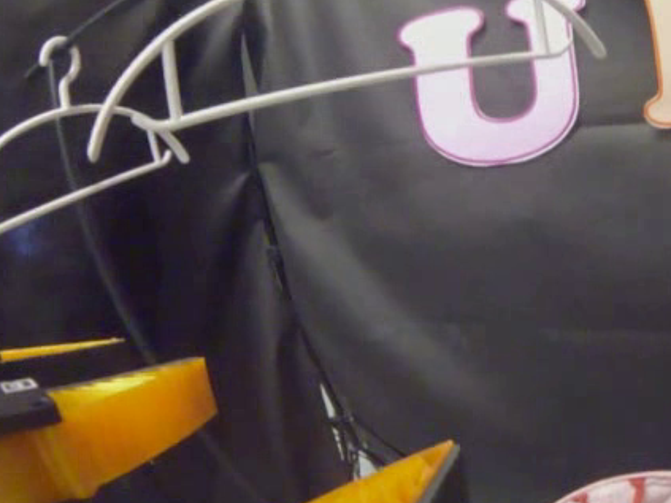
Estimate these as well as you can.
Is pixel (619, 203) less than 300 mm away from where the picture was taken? no
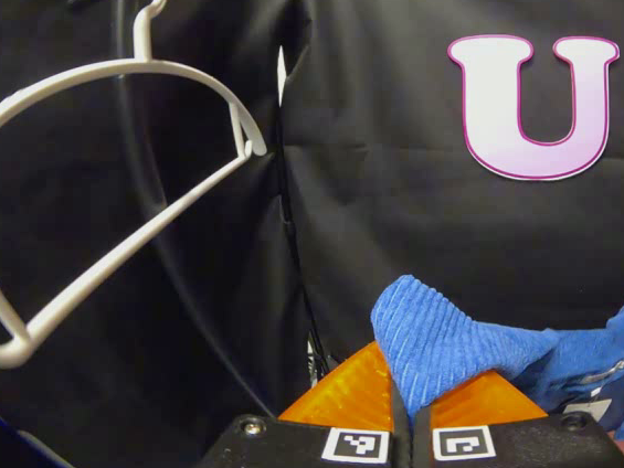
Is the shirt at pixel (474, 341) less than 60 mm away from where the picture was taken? no
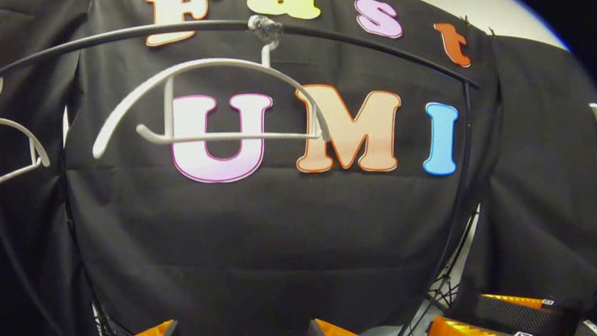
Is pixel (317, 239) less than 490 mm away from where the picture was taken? no
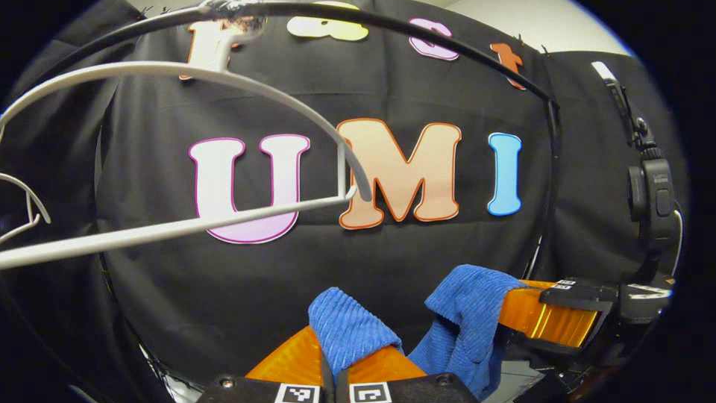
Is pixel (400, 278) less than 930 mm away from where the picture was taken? yes
